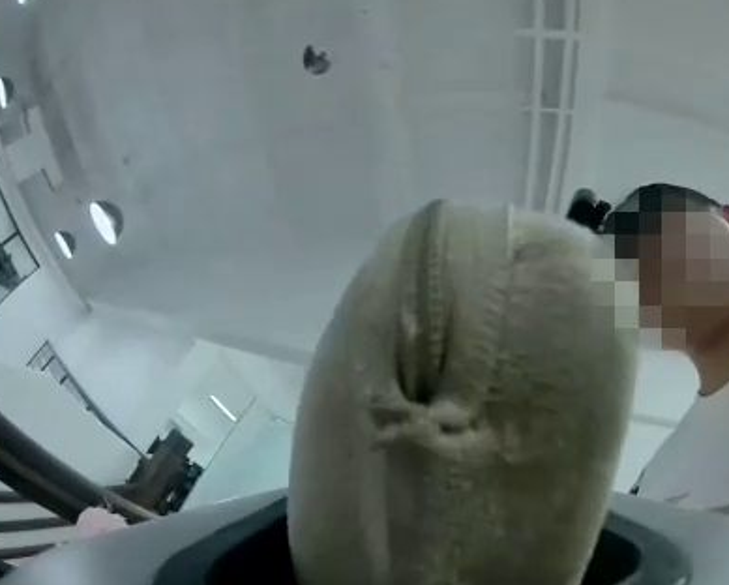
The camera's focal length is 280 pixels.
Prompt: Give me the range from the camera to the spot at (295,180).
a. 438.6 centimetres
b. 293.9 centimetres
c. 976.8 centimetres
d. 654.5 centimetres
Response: b

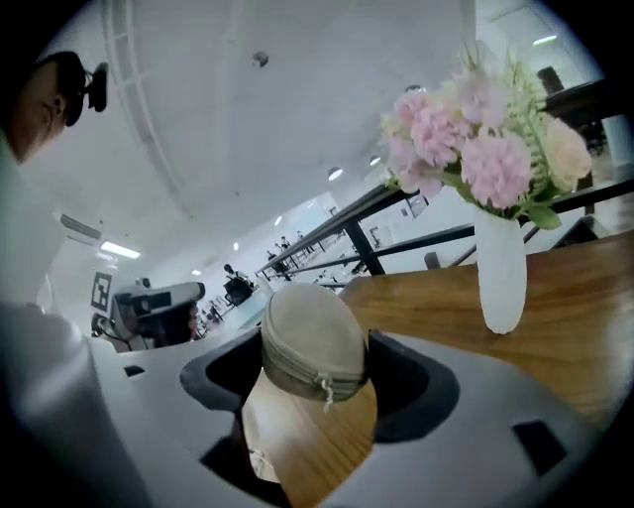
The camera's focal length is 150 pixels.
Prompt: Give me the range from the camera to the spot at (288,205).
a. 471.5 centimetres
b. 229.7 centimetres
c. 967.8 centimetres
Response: a

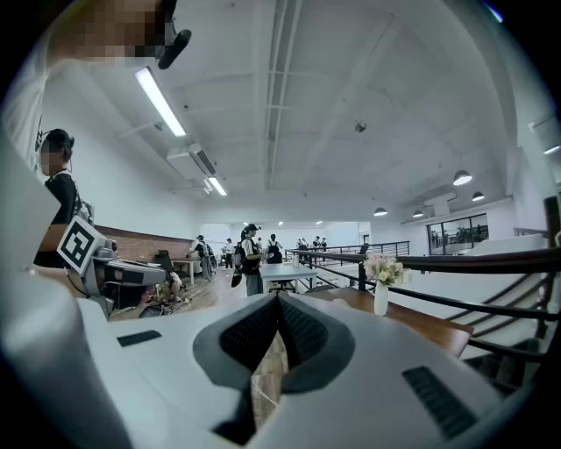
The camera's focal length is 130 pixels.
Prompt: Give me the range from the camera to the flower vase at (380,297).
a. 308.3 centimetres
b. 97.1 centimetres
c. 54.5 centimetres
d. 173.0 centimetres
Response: c

